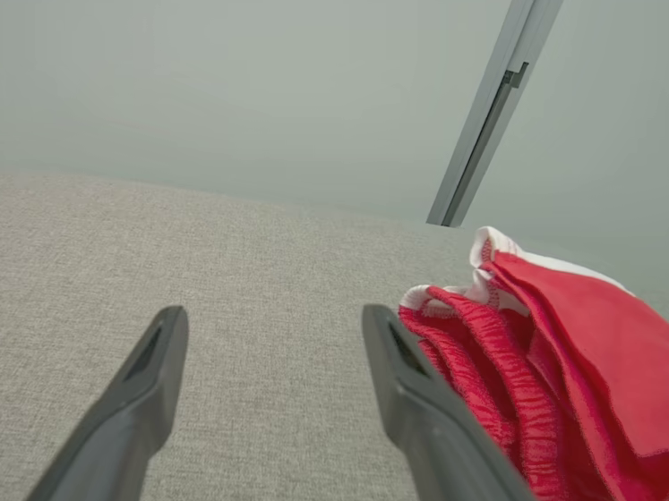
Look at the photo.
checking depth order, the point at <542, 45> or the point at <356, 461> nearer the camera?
point at <356, 461>
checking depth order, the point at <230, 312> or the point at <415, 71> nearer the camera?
point at <230, 312>
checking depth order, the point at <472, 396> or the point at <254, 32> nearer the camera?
point at <472, 396>
